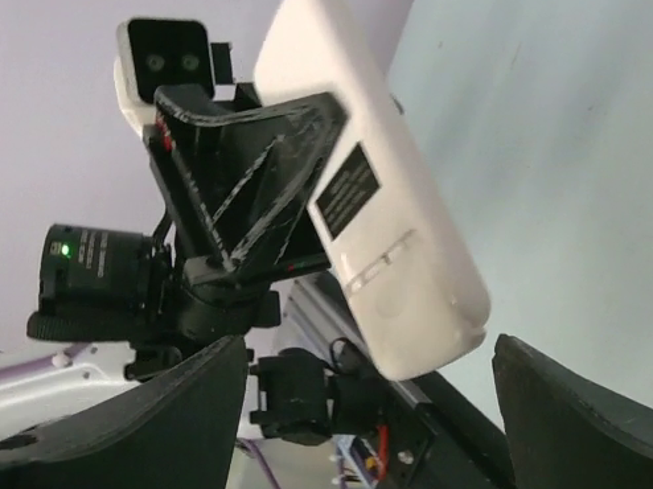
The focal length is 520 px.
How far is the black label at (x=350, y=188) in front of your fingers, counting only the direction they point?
5.4 cm
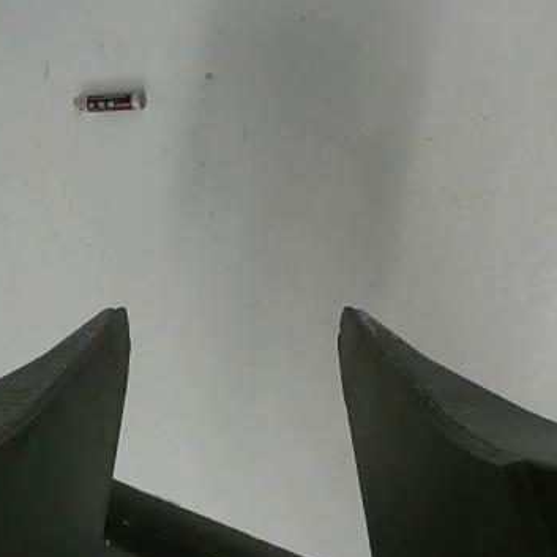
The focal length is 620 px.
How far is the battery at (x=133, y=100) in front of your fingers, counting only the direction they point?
20.0 cm
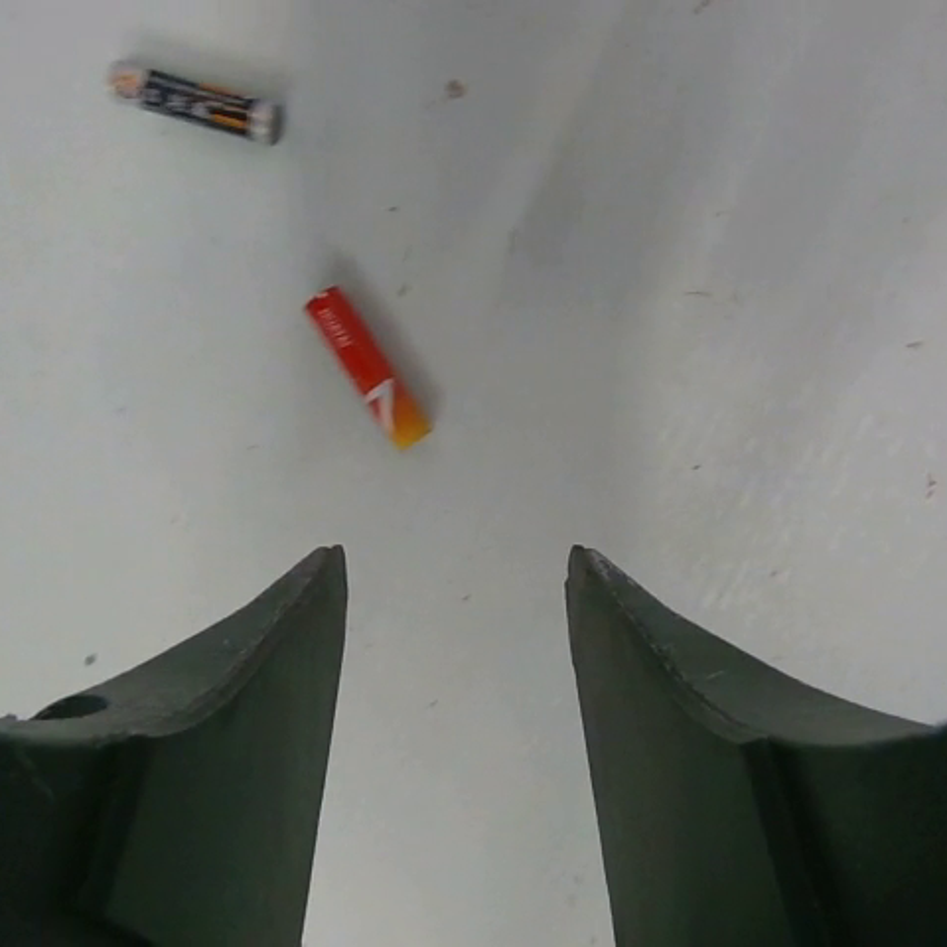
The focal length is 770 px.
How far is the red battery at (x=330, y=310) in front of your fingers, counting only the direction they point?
6.7 cm
